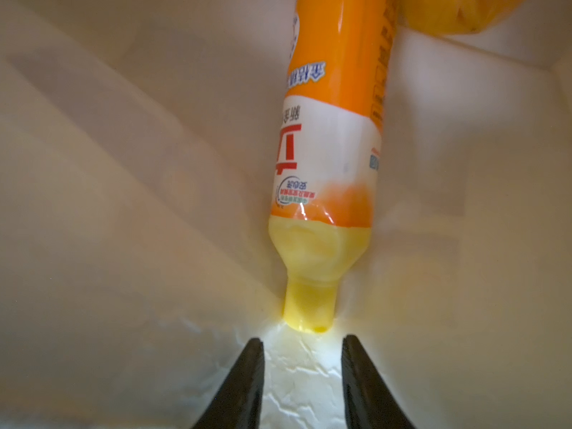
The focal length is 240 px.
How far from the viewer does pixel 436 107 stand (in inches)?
5.83

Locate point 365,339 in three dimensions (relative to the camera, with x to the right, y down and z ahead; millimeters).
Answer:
(49, 71, 145)

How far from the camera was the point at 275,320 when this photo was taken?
14.5cm

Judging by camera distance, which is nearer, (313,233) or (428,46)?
(313,233)

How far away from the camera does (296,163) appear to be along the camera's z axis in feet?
0.350

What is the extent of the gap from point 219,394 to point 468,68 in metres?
0.204

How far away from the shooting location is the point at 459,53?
0.472 feet

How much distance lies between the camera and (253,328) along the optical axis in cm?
14.4

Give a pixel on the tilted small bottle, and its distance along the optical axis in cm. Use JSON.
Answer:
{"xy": [332, 167], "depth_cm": 10.2}

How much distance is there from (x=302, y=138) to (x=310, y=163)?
11mm

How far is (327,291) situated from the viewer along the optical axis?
0.119 m

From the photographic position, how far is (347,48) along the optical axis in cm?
10.0

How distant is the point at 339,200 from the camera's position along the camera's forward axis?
4.05 inches

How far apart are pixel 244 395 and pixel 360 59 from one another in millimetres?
123

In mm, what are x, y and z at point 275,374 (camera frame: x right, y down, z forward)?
(-5, 83, 135)

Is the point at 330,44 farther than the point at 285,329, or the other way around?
the point at 285,329

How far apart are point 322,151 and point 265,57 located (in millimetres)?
88
